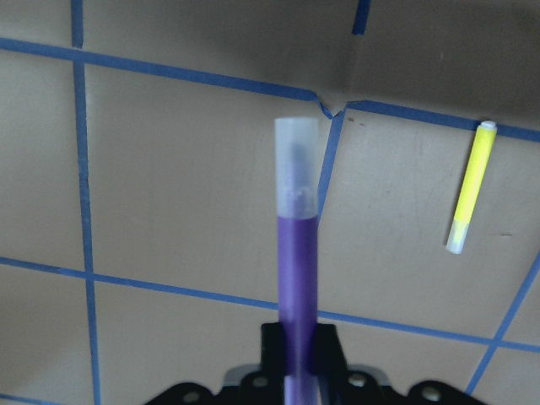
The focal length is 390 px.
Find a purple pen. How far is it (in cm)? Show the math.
Location: (297, 132)
Edges: (278, 261), (316, 261)
Size in the image = 316 − 278 = 38 px
Physical size ≈ 1.5 cm
Distance from the camera = focal length × physical size ÷ size in the image = 390 × 1.5 ÷ 38 = 15.4 cm
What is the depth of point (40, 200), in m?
0.410
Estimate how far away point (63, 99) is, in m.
0.364
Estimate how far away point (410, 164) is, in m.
0.371
